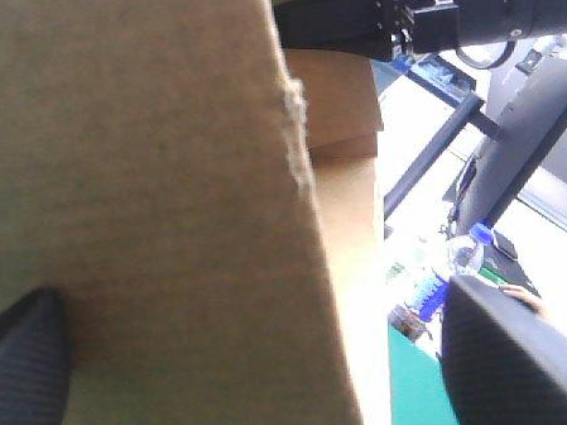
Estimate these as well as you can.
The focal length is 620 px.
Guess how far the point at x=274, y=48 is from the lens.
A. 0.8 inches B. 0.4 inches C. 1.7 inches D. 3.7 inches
D.

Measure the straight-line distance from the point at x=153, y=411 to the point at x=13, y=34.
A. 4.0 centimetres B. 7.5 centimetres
B.

